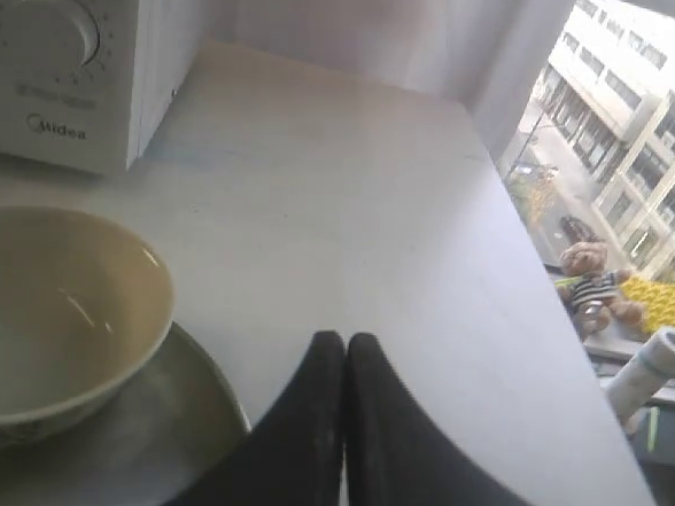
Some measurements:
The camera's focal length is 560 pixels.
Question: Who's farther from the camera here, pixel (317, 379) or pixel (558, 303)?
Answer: pixel (558, 303)

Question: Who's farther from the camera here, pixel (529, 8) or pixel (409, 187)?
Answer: pixel (529, 8)

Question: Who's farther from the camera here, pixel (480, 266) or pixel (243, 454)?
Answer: pixel (480, 266)

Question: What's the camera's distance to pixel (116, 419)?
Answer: 274 millimetres

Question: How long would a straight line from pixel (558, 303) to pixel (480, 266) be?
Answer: 67 millimetres

